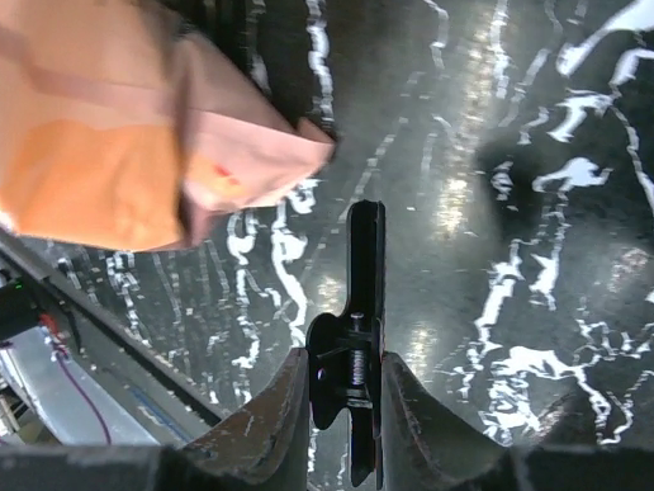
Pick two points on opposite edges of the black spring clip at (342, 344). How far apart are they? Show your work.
Physical size ≈ 2.4 cm
Edge pixels: (306, 344), (383, 345)
Apparent size = sqrt((383 - 306)^2 + (345 - 344)^2) = 77 px
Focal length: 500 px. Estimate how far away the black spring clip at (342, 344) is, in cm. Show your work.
Distance from the camera = focal length * physical size / apparent size = 500 * 2.4 / 77 = 15.6 cm
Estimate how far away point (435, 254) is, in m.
0.21
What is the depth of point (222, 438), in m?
0.08
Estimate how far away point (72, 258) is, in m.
0.50
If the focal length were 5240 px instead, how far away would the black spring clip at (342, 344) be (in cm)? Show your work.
Distance from the camera = focal length * physical size / apparent size = 5240 * 2.4 / 77 = 163.3 cm
